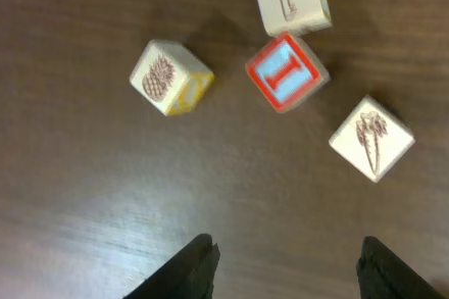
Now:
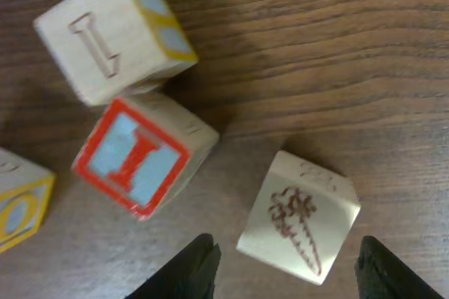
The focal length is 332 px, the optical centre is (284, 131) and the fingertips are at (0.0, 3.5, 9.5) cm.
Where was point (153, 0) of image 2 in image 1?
out of view
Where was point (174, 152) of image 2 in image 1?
[309, 75]
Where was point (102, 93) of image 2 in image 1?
[276, 28]
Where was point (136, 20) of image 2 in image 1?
out of view
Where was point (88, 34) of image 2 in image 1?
out of view
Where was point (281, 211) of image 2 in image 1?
[363, 126]
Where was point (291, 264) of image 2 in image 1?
[360, 164]
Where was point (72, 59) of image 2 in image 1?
[267, 3]
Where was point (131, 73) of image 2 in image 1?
[299, 21]
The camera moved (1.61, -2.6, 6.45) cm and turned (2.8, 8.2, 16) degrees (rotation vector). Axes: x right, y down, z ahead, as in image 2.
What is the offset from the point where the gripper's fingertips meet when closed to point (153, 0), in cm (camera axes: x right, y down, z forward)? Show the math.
Same point in image 1: out of view, so can't triangulate
Depth ≈ 10.6 cm
Right of the camera = (x - centre x) * depth / focal length = (153 - 284) * 10.6 / 332 = -4.2 cm
Down from the camera = (y - centre y) * depth / focal length = (0 - 131) * 10.6 / 332 = -4.2 cm
Offset = (right, down, depth) - fingertips = (-4.2, -4.2, 10.6) - (0.0, 3.5, 9.5) = (-4.2, -7.7, 1.1) cm
Would closing now pinch that exact spot? no
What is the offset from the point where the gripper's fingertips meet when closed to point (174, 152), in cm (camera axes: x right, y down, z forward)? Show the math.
Same point in image 1: (309, 75)
Lens distortion: small
Corrected for the turn = (309, 75) rotated by (-2.8, -8.2, -16) degrees = (248, 93)
Disparity in x = 248 - 174 = 74 px
Pixels from centre = 248 - 284 = -36 px
Depth = (focal length * move right - pixels from centre * move ahead) / disparity = (332 * 1.61 - (-36) * 6.45) / 74 = (534.52 - (-232.2)) / 74 = 766.72 / 74 = 10.4 cm
Right of the camera = (x - centre x) * depth / focal length = (174 - 284) * 10.4 / 332 = -3.4 cm
Down from the camera = (y - centre y) * depth / focal length = (152 - 131) * 10.4 / 332 = 0.7 cm
Offset = (right, down, depth) - fingertips = (-3.4, 0.7, 10.4) - (0.0, 3.5, 9.5) = (-3.4, -2.8, 0.9) cm
Would closing now pinch that exact spot? no
